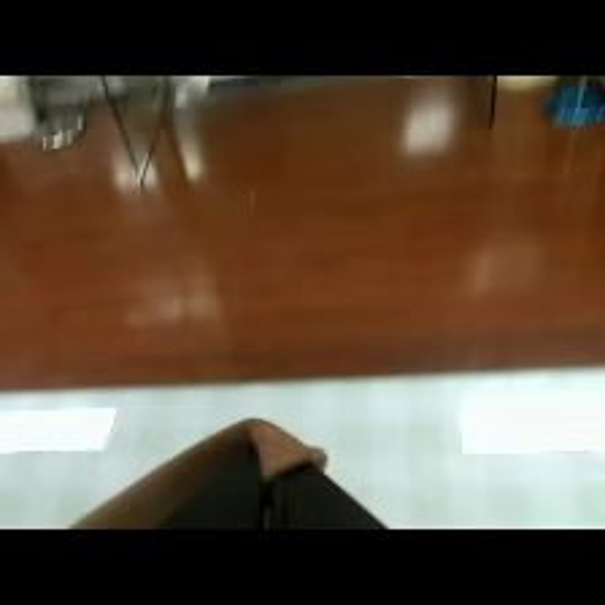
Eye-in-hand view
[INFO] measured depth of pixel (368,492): 61 cm
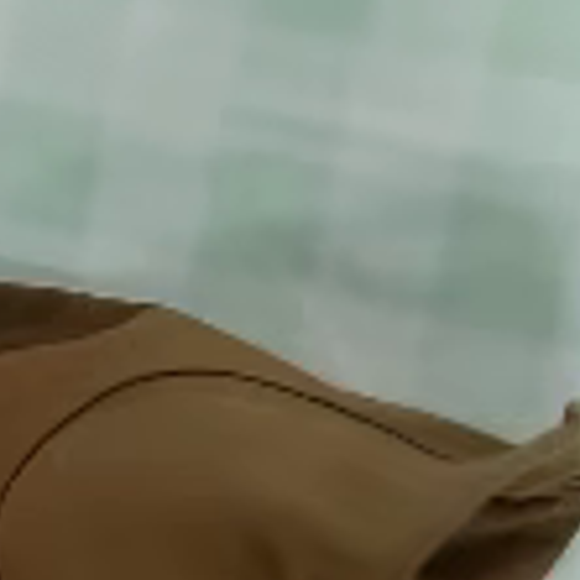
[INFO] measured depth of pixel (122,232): 40 cm
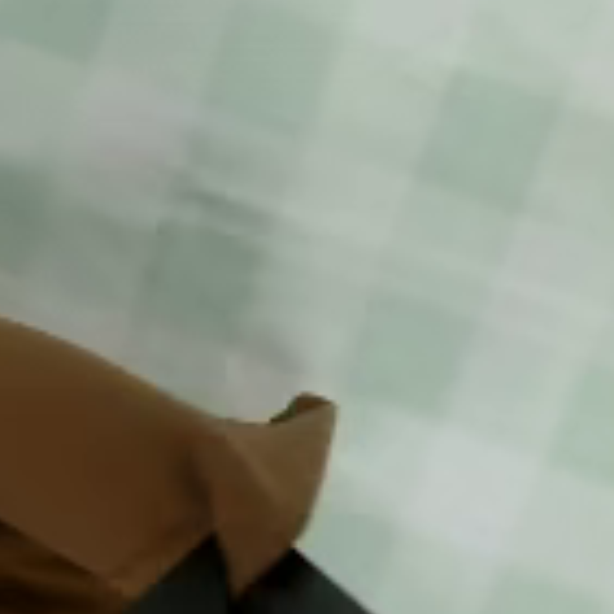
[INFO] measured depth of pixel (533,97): 34 cm
